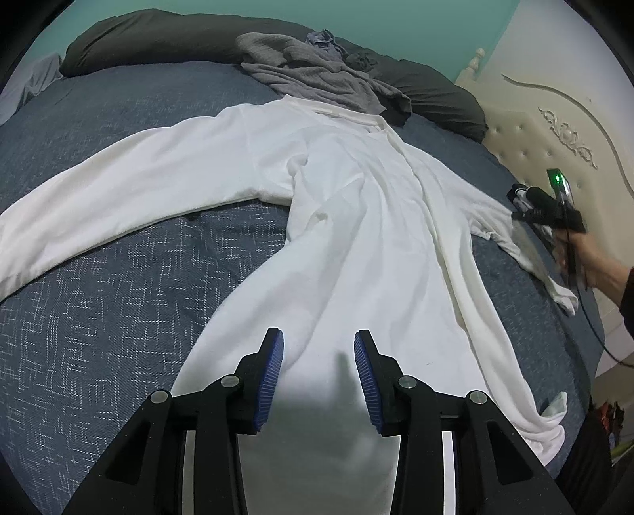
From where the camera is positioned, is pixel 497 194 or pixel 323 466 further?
pixel 497 194

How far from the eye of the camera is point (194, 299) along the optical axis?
13.9 cm

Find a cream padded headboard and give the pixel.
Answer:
[554,130]

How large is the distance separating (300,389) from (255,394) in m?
0.060

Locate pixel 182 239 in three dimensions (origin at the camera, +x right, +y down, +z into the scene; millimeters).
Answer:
(-95, -22, 152)

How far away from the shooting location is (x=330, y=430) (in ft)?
0.388

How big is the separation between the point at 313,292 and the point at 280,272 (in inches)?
0.95

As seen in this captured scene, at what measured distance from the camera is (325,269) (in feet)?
0.521

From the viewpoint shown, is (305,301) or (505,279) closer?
(305,301)

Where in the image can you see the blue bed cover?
[99, 297]

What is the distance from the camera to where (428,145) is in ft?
1.845

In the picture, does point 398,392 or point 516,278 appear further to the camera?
point 516,278

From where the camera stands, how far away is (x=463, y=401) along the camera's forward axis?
0.219ft

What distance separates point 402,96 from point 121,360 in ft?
2.624

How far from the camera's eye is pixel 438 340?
0.602 feet

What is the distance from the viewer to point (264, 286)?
5.35 inches

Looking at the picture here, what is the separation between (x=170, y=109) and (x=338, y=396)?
0.404 metres

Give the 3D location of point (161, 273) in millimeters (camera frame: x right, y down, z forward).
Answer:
(-102, 2, 135)

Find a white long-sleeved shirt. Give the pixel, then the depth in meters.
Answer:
[357, 222], 0.206 meters

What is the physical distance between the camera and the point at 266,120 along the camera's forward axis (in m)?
0.268
